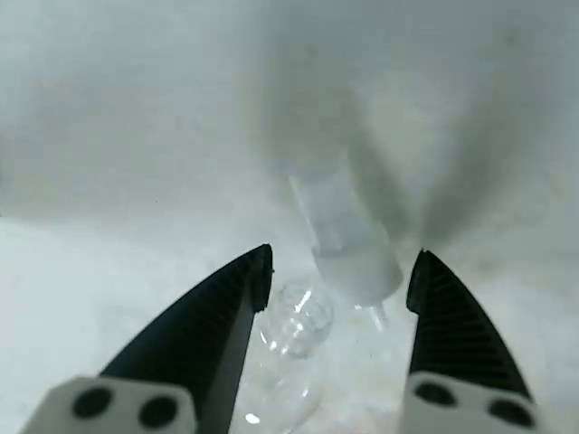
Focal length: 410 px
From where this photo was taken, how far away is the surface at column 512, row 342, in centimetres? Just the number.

14.6

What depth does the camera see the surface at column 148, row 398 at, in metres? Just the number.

0.074

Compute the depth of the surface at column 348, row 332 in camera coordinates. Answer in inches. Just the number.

6.3

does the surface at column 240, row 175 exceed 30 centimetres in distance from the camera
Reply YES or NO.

NO

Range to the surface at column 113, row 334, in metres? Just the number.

0.187

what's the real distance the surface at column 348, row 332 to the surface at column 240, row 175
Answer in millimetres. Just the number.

74

